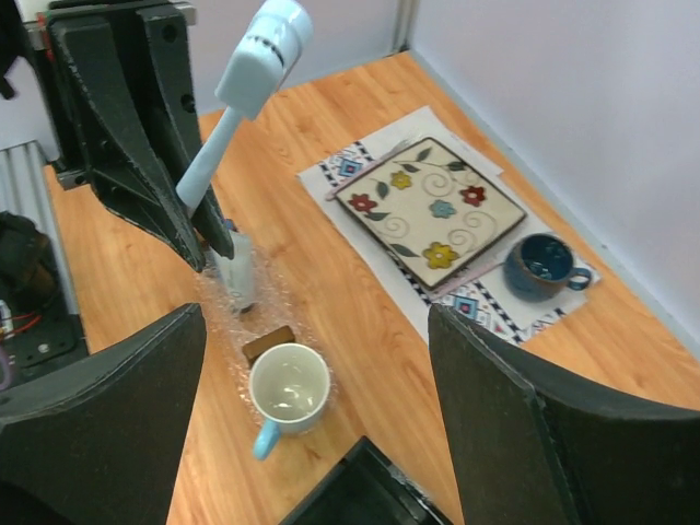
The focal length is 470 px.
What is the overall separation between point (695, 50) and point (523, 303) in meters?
0.34

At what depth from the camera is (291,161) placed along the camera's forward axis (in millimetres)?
776

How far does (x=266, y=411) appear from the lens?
0.48 metres

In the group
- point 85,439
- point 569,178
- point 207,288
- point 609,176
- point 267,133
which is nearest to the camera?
point 85,439

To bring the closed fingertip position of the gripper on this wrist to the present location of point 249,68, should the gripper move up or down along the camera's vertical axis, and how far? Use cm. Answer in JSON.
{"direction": "up", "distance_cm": 6.6}

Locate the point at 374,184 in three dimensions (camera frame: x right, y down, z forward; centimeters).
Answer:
(3.7, -12.2, 73.7)

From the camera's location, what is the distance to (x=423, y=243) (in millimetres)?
690

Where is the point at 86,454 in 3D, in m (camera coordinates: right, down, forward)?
(-0.042, 0.031, 0.072)

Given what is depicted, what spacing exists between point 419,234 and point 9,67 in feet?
1.74

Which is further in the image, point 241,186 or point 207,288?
point 241,186

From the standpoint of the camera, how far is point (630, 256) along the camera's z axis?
2.321 ft

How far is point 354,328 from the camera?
629 millimetres

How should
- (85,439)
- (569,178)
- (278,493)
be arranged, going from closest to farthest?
1. (85,439)
2. (278,493)
3. (569,178)

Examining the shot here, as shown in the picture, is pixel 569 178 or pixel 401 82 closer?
pixel 569 178

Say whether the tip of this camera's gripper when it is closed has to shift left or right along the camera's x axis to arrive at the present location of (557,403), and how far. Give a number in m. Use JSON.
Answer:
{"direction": "right", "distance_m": 0.048}

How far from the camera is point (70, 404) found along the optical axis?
0.07m

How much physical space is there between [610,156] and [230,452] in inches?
25.05

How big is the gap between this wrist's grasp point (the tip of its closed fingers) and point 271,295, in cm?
50.5

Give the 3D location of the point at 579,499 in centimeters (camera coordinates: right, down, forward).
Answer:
(3.2, 3.3, 6.8)

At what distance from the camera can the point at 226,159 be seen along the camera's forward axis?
0.77m

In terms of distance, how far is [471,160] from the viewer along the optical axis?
79.7cm

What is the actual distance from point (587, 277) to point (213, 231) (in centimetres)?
55.2

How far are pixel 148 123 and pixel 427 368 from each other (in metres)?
0.47

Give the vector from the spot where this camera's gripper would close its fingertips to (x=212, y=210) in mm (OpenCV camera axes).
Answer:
(-53, -43, 84)

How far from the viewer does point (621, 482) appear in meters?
0.06

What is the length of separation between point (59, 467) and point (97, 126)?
0.20 meters
